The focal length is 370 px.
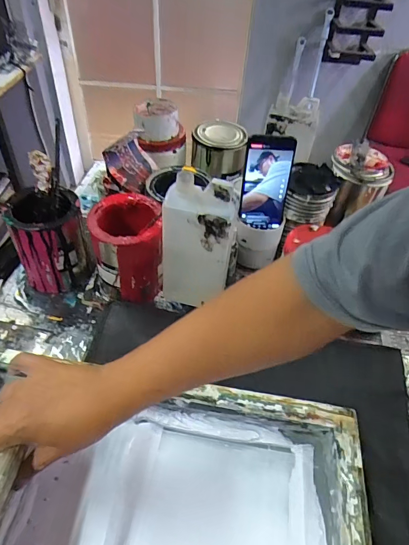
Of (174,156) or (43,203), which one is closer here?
(43,203)

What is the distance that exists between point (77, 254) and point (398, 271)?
1.617 ft

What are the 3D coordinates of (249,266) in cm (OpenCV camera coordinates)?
(8.1, -1.0, 68.1)

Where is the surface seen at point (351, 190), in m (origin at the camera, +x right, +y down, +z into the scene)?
(0.277, -0.155, 0.704)

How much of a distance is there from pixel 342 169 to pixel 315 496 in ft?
1.778

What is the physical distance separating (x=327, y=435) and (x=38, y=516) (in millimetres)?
355

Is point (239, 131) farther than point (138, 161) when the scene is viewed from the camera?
Yes

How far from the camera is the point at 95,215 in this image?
538 mm

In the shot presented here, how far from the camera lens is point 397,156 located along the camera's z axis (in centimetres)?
174.0

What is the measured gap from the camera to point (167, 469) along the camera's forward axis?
45.1cm

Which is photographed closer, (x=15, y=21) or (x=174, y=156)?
(x=174, y=156)

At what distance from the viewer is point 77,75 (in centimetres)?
198.4

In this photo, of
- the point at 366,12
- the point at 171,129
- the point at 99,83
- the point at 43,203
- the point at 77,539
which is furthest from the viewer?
the point at 99,83

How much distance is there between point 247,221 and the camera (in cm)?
64.4

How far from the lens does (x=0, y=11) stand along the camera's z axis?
1.499 m

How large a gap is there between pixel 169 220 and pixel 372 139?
189.8 cm

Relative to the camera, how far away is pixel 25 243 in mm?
558

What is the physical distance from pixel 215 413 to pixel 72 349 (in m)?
0.235

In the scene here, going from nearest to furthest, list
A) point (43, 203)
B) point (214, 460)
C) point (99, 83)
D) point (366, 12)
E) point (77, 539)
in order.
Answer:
point (77, 539) → point (214, 460) → point (43, 203) → point (366, 12) → point (99, 83)

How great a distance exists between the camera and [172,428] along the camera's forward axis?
0.481 metres

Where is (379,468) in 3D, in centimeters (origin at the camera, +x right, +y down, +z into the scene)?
(21.0, 23.6, 45.0)

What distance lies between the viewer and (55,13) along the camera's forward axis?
5.657ft

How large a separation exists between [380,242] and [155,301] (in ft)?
1.349
